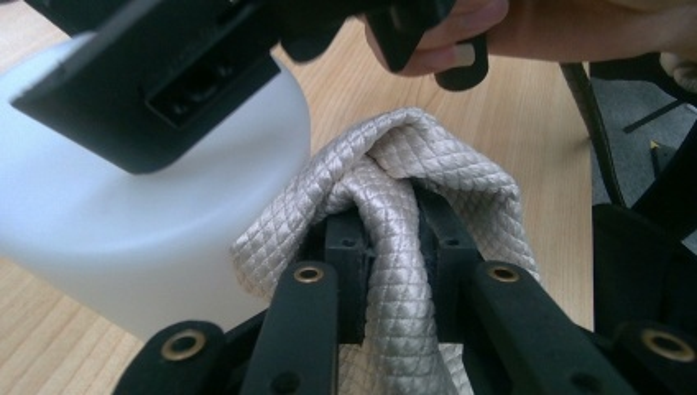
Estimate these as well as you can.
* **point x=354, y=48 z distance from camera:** 32 centimeters
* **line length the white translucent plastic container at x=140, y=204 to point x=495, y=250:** 9 centimeters
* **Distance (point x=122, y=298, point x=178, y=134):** 5 centimeters
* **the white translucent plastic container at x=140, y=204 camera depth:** 8 centimeters
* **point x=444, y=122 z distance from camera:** 27 centimeters
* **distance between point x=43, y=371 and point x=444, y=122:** 27 centimeters
